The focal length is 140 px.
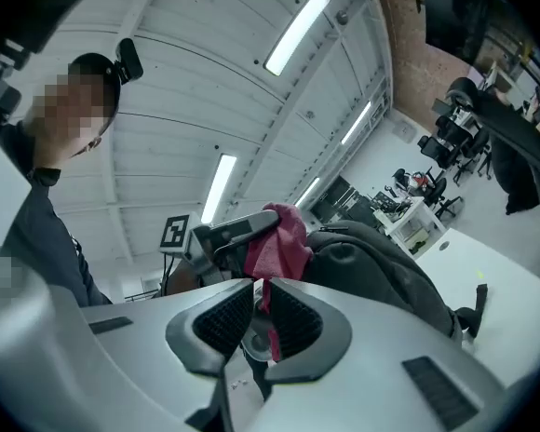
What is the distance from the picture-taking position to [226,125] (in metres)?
1.603

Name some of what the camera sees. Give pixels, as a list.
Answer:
- backpack [386, 262]

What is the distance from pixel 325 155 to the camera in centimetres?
352.8

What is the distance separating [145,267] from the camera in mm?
2290

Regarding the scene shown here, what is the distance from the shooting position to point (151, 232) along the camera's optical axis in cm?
210.2

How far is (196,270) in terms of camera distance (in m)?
0.186

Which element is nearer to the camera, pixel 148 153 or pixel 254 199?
pixel 148 153

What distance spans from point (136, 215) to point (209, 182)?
130.4 cm

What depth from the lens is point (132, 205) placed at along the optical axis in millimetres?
1521

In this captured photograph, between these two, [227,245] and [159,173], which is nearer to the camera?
[227,245]

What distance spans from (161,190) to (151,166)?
0.429 metres

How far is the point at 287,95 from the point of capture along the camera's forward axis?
1709mm

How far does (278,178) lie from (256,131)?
1.462 meters

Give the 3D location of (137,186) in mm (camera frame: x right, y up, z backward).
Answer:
(-1759, 375, -1408)

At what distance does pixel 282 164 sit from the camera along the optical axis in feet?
9.755

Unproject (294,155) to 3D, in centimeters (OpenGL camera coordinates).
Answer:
(56.0, 135.5, -296.5)

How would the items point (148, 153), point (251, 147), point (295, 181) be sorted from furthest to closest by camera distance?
point (295, 181), point (251, 147), point (148, 153)

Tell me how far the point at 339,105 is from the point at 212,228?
12.159ft
